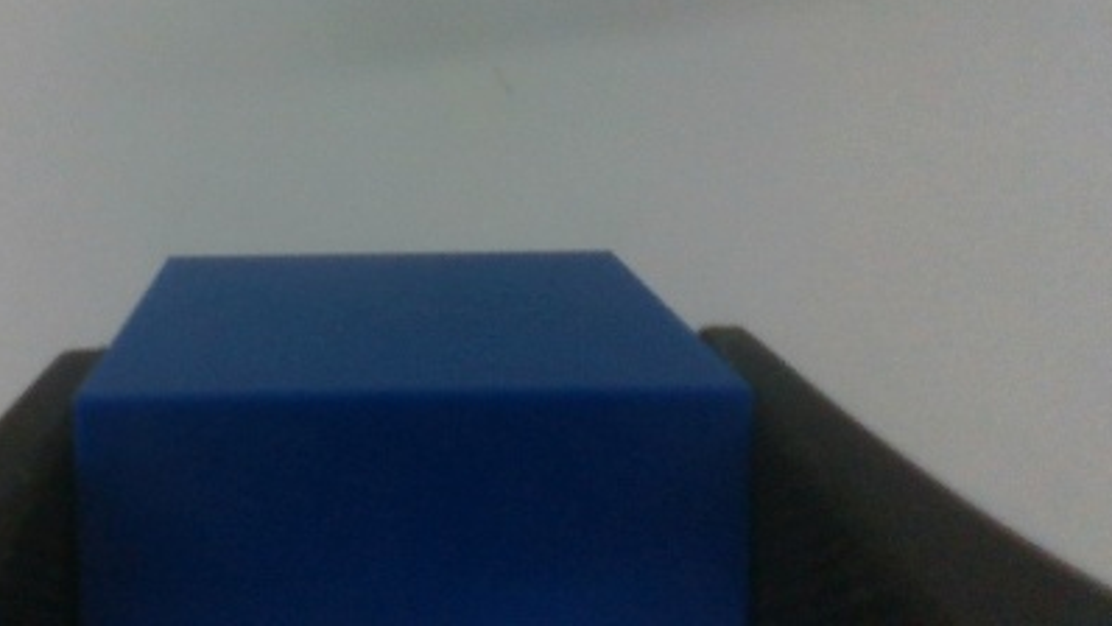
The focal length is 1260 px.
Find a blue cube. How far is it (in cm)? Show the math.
Pixel: (406, 440)
Endpoints: (76, 438), (747, 438)
Size in pixels = 747 - 76 = 671 px
Physical size ~ 5.4 cm
Distance from the camera = focal length * physical size / size in pixels = 1260 * 5.4 / 671 = 10.1 cm
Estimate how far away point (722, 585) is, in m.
0.10
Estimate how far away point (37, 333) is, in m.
0.22
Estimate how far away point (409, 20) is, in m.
0.22
